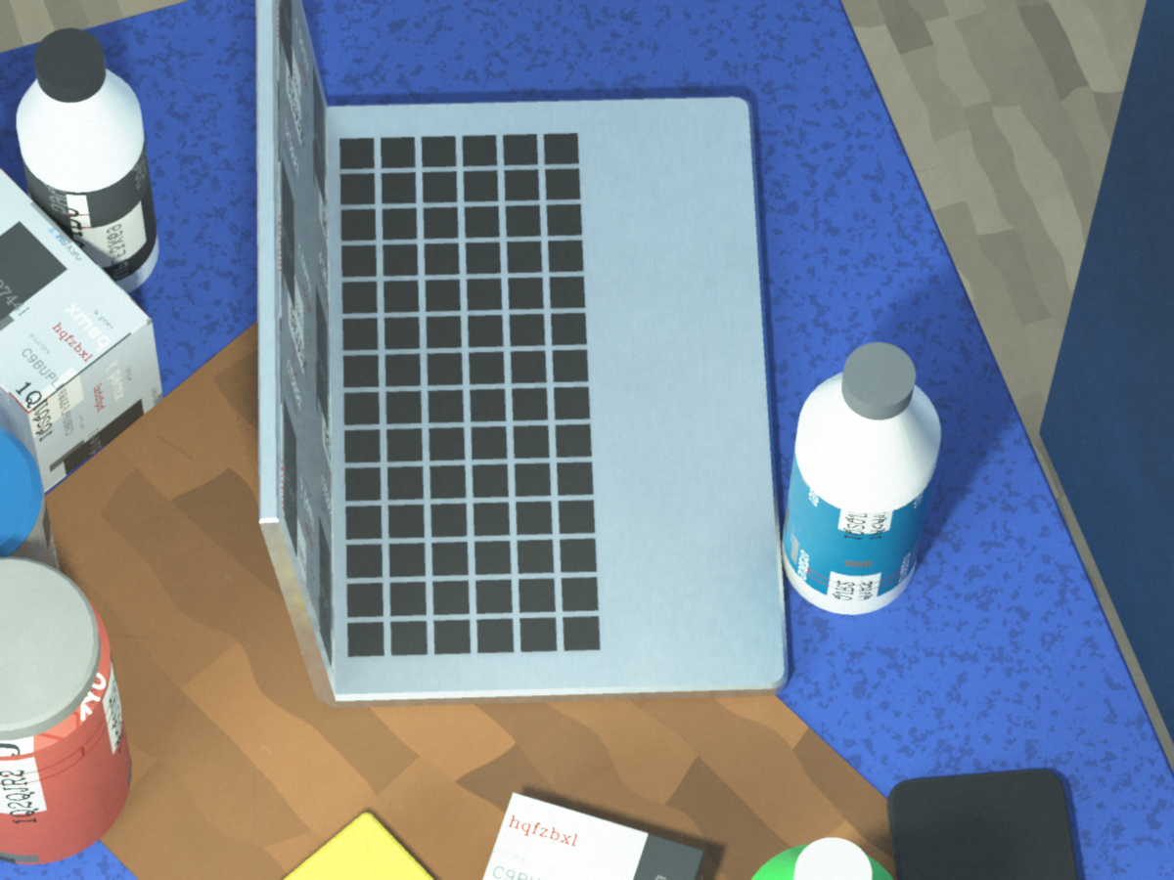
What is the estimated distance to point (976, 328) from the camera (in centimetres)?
205.0

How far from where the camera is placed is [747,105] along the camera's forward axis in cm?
208.4

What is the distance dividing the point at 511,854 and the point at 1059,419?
1.08 metres

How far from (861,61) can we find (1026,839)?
40.4 centimetres

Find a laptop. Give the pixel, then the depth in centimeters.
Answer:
[514,393], 201.3 centimeters

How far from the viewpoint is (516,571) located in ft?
6.48

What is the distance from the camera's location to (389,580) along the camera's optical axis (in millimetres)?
1971

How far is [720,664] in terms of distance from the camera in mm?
1957

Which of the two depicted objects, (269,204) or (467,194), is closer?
(269,204)

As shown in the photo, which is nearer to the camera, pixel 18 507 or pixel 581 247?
pixel 18 507

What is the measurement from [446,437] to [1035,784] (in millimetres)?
307

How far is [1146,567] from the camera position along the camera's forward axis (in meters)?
2.79

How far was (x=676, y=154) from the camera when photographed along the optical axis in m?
2.07

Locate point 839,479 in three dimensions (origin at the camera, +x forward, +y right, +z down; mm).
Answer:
(1873, 107, 17)

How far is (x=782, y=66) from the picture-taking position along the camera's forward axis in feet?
6.92

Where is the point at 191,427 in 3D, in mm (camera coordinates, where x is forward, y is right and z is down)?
(2017, -179, -6)

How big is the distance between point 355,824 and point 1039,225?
1.23 meters
